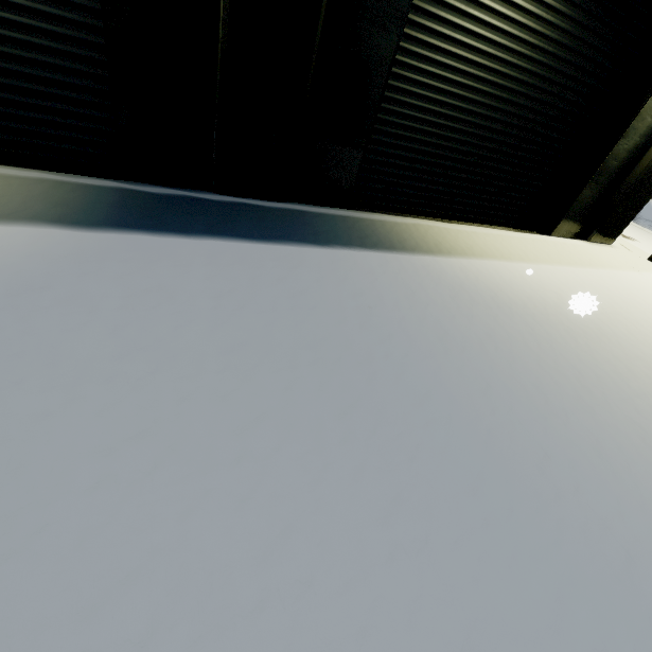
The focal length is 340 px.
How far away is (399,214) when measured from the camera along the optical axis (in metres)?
6.03

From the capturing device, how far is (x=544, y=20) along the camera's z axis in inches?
186

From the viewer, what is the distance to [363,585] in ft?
5.04

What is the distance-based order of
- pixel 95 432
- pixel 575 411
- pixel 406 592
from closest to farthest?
pixel 406 592
pixel 95 432
pixel 575 411

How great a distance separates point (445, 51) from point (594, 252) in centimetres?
517

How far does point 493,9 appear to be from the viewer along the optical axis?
14.5 ft

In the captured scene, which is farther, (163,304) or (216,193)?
(216,193)

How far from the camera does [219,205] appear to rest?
162 inches

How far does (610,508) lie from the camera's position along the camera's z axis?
2.20m

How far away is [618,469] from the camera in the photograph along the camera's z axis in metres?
2.48

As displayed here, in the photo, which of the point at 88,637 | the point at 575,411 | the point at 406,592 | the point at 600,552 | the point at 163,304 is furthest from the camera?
the point at 575,411

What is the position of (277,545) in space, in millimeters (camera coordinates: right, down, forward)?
(-225, 1014, 1572)

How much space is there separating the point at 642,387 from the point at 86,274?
525 centimetres

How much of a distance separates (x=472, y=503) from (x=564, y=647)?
0.65m

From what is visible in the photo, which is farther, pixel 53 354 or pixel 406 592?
pixel 53 354

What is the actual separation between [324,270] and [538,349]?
2360 millimetres

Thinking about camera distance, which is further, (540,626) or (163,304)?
(163,304)

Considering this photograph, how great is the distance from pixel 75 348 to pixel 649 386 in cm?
512

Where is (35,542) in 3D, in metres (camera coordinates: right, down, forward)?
(-1.17, 0.87, 1.37)

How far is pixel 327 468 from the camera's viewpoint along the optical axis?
191 cm

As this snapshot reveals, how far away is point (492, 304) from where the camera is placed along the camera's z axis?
4017 mm

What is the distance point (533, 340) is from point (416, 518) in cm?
264

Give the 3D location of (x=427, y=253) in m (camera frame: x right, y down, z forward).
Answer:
(1.40, -0.99, 4.66)
